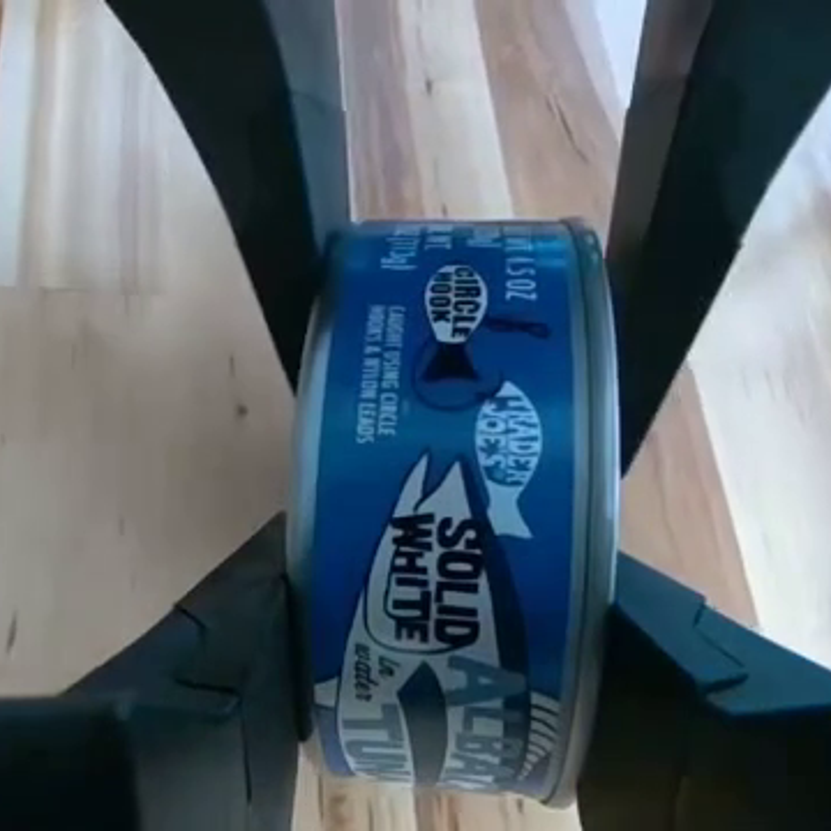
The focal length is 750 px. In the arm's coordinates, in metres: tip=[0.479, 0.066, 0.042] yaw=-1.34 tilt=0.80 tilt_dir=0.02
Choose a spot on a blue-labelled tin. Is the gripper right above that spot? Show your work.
Blue-labelled tin: pixel (460, 495)
Where the gripper would land: (432, 545)
Gap right in the picture ~ -0.007 m, ignoring height (the point only appears right of the landing spot because of the viewpoint)
Gap up in the picture ~ -0.003 m
Picture right, in the arm's axes = (cos(yaw), sin(yaw)) = (cos(-1.34), sin(-1.34)) = (0.229, -0.973)
Picture up, in the arm's axes = (-sin(yaw), cos(yaw)) = (0.973, 0.229)
Move = gap right * picture right + gap up * picture up = -0.007 * (0.229, -0.973) + (-0.003) * (0.973, 0.229) = (-0.005, 0.006) m
New position = tip + move = (0.479, 0.066) + (-0.005, 0.006) = (0.474, 0.072) m
Distance to move = sqrt((-0.005)**2 + 0.006**2) = 0.008 m
Lined up (within 0.02 m)? 0.008 < 0.02, so yes
